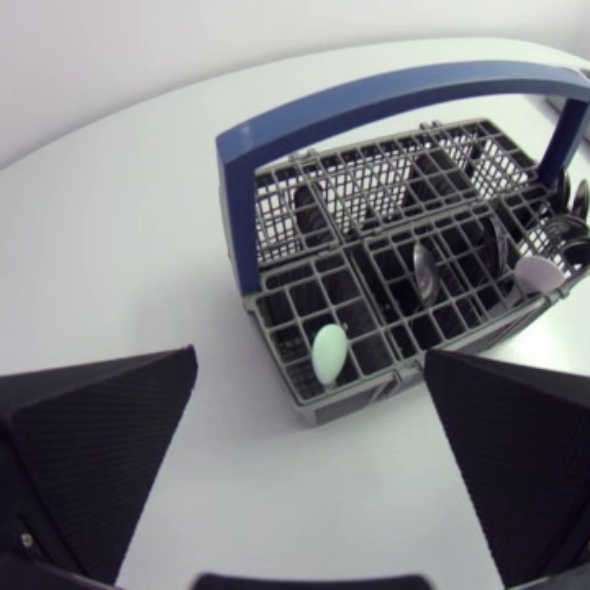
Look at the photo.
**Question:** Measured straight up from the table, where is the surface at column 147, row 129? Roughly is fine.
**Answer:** 0 cm.

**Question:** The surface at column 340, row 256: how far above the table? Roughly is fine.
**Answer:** 12 cm.

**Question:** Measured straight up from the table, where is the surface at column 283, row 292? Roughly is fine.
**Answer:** 12 cm.

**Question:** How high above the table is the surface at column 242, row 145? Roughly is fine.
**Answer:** 21 cm.

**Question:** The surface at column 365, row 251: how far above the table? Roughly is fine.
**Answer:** 12 cm.

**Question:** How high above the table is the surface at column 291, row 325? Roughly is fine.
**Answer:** 12 cm.

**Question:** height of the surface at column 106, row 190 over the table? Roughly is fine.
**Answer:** 0 cm.

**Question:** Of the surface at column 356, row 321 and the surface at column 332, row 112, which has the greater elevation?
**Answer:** The surface at column 332, row 112.

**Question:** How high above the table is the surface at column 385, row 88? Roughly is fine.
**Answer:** 22 cm.

